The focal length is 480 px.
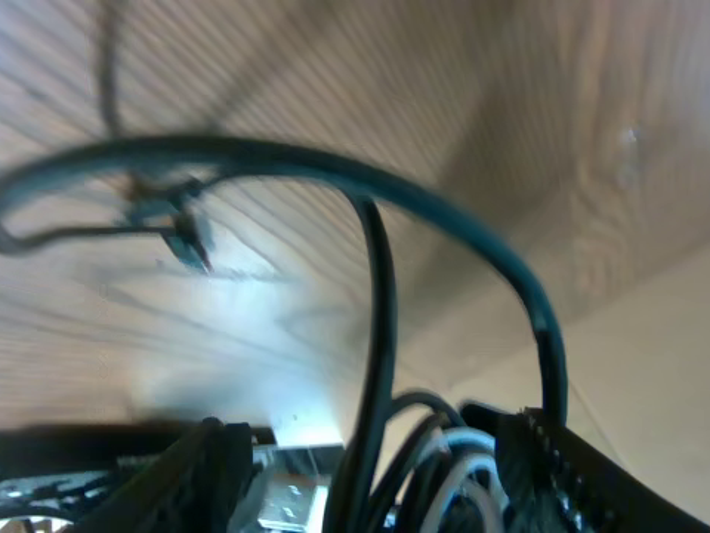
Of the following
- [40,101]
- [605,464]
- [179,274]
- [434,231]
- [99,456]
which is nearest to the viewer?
[605,464]

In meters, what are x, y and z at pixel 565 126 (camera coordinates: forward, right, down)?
(0.259, 0.116, -0.077)

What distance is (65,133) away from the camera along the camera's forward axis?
155mm

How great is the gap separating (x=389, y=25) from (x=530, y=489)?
0.485ft

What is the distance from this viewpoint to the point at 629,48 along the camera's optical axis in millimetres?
221

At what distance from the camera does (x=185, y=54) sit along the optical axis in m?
0.147

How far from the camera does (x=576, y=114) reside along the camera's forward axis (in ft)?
0.830

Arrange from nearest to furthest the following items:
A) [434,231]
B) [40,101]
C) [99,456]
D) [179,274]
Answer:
[40,101] → [179,274] → [434,231] → [99,456]

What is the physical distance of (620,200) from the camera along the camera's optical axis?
1.251ft

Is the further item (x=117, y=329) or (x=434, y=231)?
(x=434, y=231)

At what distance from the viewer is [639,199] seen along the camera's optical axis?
39.4cm

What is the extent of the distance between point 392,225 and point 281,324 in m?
0.110

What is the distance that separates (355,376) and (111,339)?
306 mm

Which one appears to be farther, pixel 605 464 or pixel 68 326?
pixel 68 326

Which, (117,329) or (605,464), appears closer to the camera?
(605,464)

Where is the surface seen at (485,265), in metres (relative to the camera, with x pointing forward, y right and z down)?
(0.405, 0.111, -0.001)

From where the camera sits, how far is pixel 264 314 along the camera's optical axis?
1.027ft

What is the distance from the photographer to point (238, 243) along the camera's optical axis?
239 mm

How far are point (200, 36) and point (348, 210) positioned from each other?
0.123 metres

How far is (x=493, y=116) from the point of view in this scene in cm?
22.8

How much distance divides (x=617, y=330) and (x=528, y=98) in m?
0.655

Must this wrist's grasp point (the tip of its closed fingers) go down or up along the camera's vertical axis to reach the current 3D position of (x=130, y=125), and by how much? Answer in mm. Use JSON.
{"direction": "up", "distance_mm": 81}

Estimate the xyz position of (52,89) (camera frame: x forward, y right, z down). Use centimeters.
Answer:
(14.2, -8.8, -5.1)

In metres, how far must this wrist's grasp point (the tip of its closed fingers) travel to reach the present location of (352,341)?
0.331

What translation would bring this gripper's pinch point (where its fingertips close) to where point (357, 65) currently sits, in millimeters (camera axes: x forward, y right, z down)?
(79, -2, -106)

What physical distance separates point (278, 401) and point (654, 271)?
0.546m

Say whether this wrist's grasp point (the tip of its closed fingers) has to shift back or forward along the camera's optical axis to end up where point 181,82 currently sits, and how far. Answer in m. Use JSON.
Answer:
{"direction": "forward", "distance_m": 0.059}
